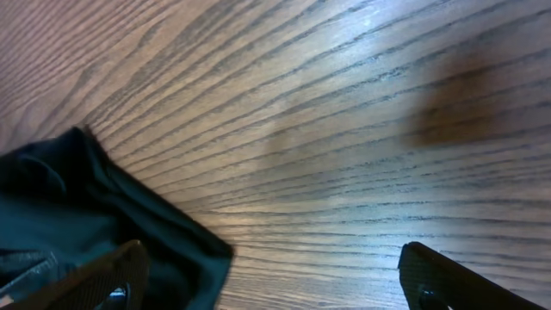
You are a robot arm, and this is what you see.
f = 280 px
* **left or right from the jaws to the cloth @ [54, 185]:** Left
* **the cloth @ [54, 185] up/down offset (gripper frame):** Down: 48 millimetres
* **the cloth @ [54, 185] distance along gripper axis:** 125 millimetres
